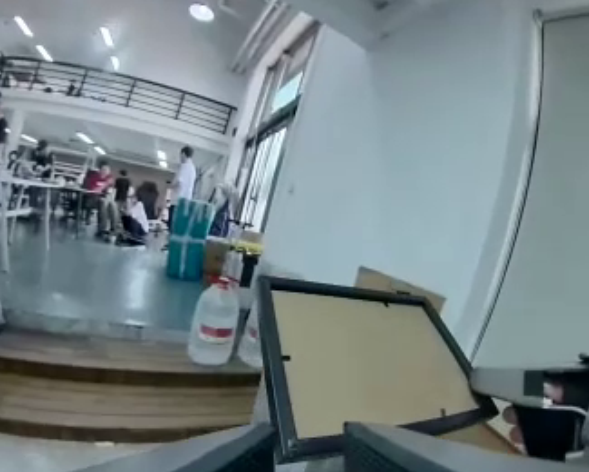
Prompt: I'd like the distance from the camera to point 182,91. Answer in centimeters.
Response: Approximately 630.3 centimeters.

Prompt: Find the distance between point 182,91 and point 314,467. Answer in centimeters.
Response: Somewhere around 758.1 centimeters.

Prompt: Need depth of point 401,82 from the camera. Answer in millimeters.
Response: Roughly 1629 millimeters from the viewpoint.

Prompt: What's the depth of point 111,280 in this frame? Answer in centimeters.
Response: Roughly 225.4 centimeters from the viewpoint.

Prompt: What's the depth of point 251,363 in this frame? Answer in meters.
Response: Somewhere near 1.616 meters.

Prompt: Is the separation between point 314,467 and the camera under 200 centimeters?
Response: yes

